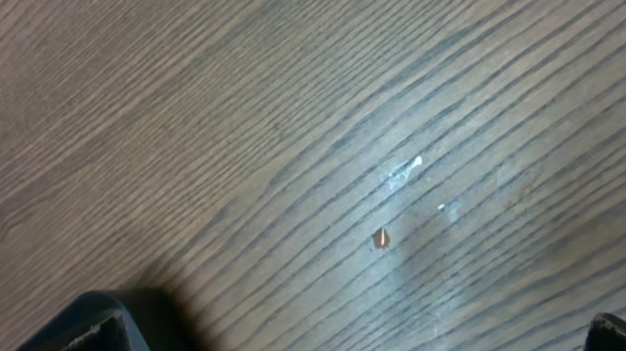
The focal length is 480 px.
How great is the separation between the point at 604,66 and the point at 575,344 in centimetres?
13.6

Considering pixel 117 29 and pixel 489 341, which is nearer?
pixel 489 341

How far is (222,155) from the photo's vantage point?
29.1 centimetres

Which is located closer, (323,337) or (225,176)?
(323,337)

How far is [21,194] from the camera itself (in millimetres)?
347

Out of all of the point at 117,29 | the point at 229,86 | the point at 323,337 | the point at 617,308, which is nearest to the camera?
the point at 617,308

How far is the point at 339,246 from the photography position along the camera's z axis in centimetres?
26.4

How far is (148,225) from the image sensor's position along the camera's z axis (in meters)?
0.309

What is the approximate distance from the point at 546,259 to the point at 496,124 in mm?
72

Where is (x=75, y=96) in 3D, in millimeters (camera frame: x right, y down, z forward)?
(-159, -53, 331)

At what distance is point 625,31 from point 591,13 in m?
0.018

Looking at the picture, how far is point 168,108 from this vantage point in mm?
305

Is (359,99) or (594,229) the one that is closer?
(594,229)

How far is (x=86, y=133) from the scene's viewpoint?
327 millimetres

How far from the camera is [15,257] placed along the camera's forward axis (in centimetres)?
34.8

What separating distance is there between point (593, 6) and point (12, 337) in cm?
41.7

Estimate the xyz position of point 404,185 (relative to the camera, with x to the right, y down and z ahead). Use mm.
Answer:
(50, 5, 251)

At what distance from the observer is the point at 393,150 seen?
25.3cm

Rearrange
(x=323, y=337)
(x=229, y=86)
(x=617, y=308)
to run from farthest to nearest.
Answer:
(x=229, y=86) > (x=323, y=337) > (x=617, y=308)

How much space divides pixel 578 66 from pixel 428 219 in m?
0.107

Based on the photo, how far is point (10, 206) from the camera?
0.350 meters

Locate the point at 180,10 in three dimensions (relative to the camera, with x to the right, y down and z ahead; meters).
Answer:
(-0.083, -0.104, 0.302)

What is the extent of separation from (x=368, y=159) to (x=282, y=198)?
0.056 m
